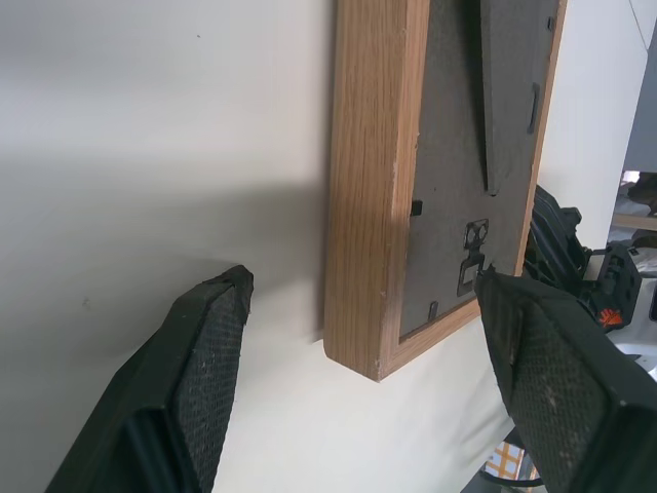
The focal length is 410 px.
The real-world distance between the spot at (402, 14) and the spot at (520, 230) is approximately 13.2 centimeters.
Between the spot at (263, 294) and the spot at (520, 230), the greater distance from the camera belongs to the spot at (520, 230).
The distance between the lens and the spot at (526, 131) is 15.8 centimeters.
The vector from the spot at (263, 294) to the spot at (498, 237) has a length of 10.8 centimeters.
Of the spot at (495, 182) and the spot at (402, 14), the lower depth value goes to the spot at (402, 14).
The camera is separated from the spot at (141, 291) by 8.4 centimeters.
